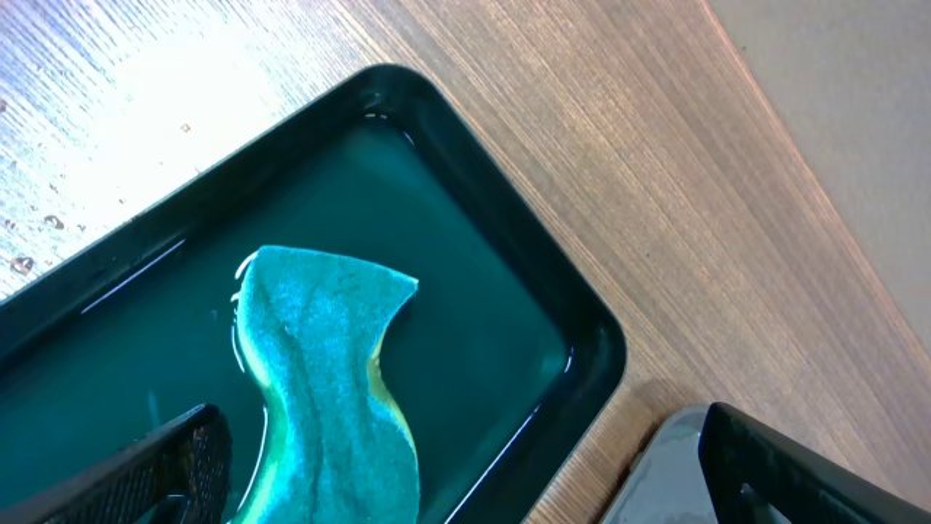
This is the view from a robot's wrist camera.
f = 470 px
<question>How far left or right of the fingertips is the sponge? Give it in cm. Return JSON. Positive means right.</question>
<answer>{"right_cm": -5.5}</answer>
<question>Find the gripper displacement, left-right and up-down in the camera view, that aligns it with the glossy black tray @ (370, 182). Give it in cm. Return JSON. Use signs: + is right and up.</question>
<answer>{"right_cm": -4.7, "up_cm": 0.6}</answer>
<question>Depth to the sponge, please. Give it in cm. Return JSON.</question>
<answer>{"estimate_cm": 18.2}</answer>
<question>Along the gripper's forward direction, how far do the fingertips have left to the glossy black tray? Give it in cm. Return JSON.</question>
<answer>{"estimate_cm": 15.5}</answer>
